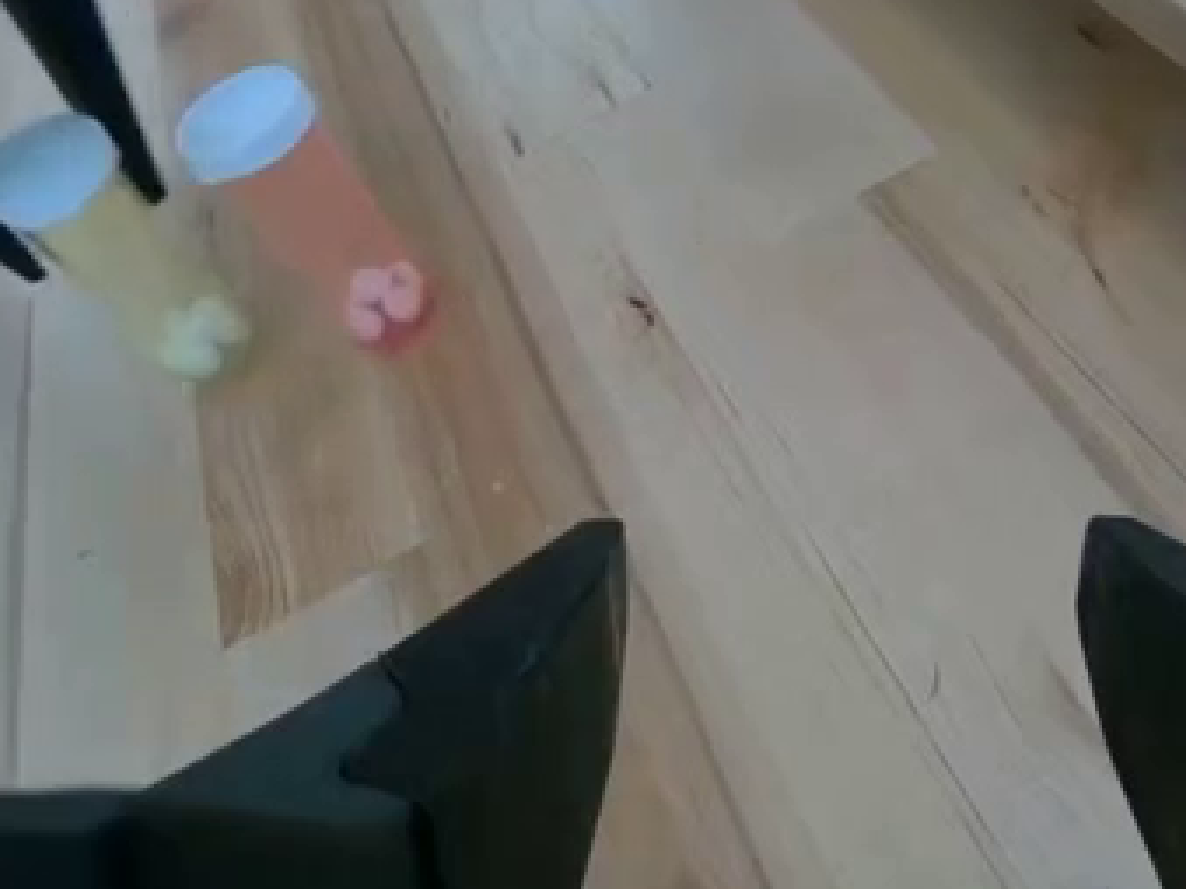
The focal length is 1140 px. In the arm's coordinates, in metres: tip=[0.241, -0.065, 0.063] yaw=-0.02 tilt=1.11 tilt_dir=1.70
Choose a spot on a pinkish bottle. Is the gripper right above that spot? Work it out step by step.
Pinkish bottle: pixel (288, 180)
Spot straight below the gripper: (977, 827)
Error right in the picture ~ -0.114 m
Error up in the picture ~ 0.120 m
Picture right, in the arm's axes = (cos(yaw), sin(yaw)) = (cos(-0.02), sin(-0.02)) = (1.000, -0.020)
Picture up, in the arm's axes = (-sin(yaw), cos(yaw)) = (0.020, 1.000)
Move = error right * picture right + error up * picture up = -0.114 * (1.000, -0.020) + 0.120 * (0.020, 1.000) = (-0.112, 0.122) m
Target = tip + move = (0.241, -0.065) + (-0.112, 0.122) = (0.129, 0.057) m
Length of the move = sqrt((-0.112)**2 + 0.122**2) = 0.166 m
Lined up (within 0.02 m)? 0.166 >= 0.02, so no
